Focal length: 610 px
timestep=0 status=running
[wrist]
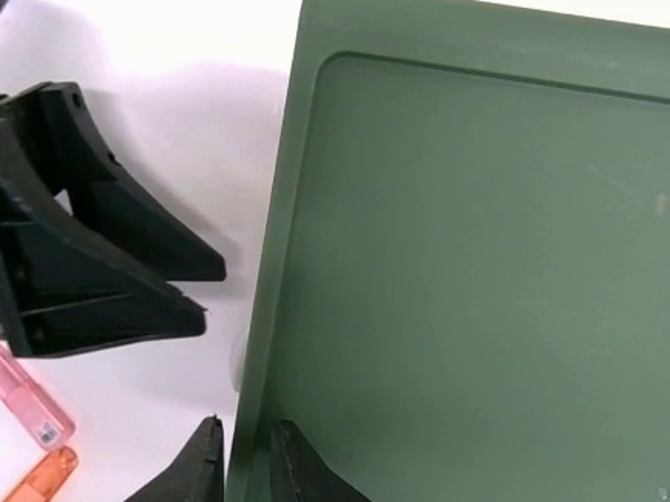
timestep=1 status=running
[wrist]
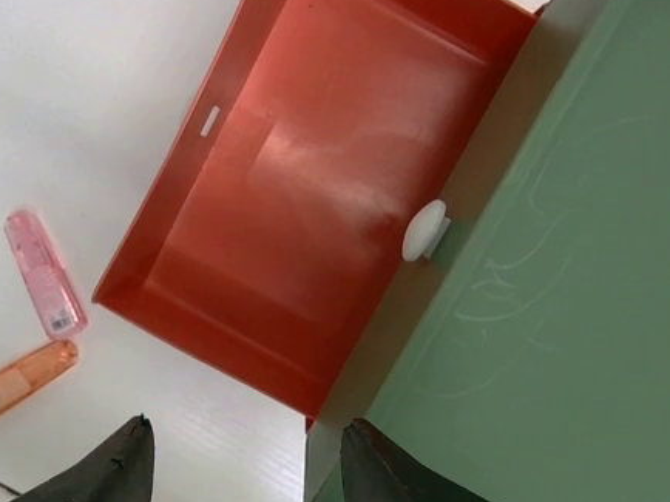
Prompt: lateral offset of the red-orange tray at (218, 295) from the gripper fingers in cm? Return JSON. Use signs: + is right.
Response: {"right_cm": -1.6}

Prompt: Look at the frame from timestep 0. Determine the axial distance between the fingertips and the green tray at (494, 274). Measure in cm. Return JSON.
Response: {"value_cm": 1.4}

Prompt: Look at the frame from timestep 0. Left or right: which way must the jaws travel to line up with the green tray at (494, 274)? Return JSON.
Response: {"value": "right"}

